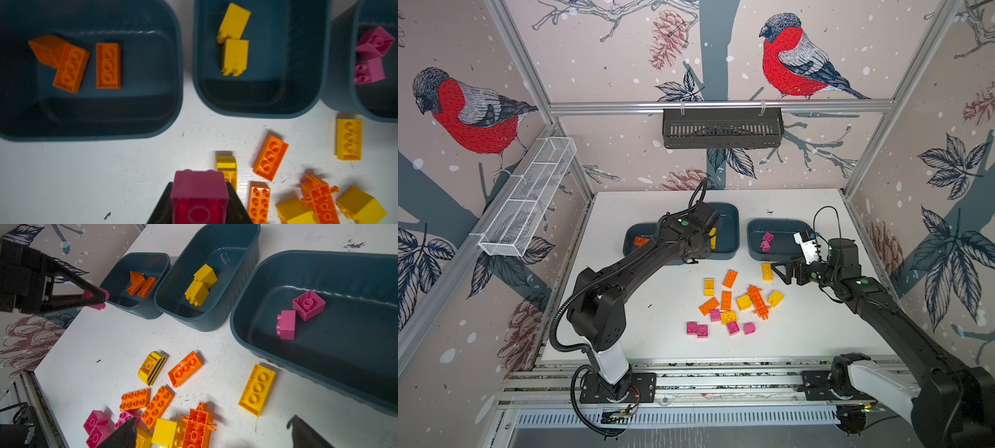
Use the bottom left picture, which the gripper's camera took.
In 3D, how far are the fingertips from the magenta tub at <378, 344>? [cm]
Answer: 24.2 cm
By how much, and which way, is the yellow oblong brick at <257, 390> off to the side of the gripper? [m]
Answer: 0.064 m right
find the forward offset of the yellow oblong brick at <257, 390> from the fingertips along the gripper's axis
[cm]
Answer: 10.8 cm
